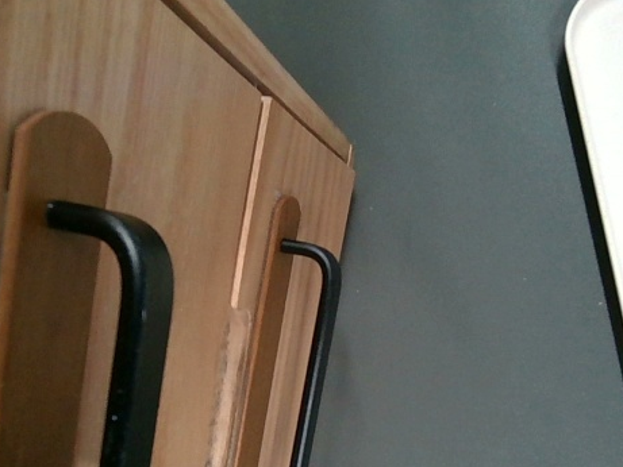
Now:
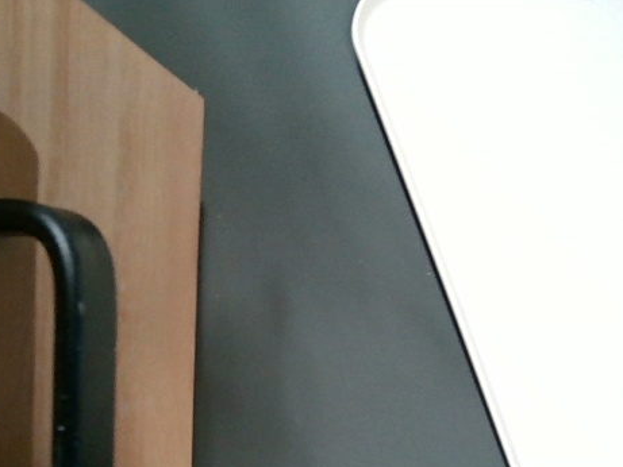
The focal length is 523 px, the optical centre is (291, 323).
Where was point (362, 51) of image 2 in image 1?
[572, 52]
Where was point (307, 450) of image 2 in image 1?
[431, 461]
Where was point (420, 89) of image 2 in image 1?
out of view
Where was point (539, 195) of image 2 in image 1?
out of view
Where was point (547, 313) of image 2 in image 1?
out of view
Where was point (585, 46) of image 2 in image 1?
out of view
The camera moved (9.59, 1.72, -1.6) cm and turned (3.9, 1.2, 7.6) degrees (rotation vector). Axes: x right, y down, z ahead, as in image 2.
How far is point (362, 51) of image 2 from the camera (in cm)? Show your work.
Same point in image 1: (572, 52)
Lens distortion: small
Corrected for the turn = (572, 52) rotated by (-3.9, -1.2, -7.6) degrees = (515, 66)
Shift in x = 515 − 362 = 153 px
Pixels from centre = 515 − 291 = 224 px
Depth = (focal length × move right − pixels from centre × move ahead) / shift = (523 × 9.59 − 224 × (-1.6)) / 153 = (5015.57 − (-358.4)) / 153 = 5373.97 / 153 = 35.1 cm
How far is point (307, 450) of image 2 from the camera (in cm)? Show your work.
Same point in image 1: (431, 461)
Lens distortion: small
Corrected for the turn = (431, 461) rotated by (-3.9, -1.2, -7.6) degrees = (442, 479)
Shift in x = 442 − 307 = 135 px
Pixels from centre = 442 − 291 = 151 px
Depth = (focal length × move right − pixels from centre × move ahead) / shift = (523 × 9.59 − 151 × (-1.6)) / 135 = (5015.57 − (-241.6)) / 135 = 5257.17 / 135 = 38.9 cm
